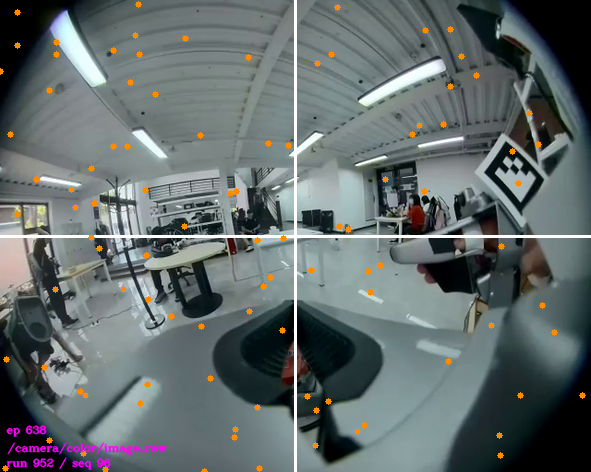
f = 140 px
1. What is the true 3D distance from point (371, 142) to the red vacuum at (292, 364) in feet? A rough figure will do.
15 ft
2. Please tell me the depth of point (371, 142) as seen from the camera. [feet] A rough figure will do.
10 ft
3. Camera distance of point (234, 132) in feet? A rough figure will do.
7 ft
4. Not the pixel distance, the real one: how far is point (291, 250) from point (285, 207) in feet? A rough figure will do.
13 ft
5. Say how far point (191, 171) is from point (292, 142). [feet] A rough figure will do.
9 ft
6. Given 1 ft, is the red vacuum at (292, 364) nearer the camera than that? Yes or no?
no
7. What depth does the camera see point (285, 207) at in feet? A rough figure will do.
23 ft
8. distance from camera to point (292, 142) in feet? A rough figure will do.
9 ft
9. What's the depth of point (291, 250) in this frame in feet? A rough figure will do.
11 ft
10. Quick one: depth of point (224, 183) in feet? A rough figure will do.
12 ft
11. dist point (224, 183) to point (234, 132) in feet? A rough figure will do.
5 ft
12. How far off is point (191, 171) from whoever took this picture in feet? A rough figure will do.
10 ft
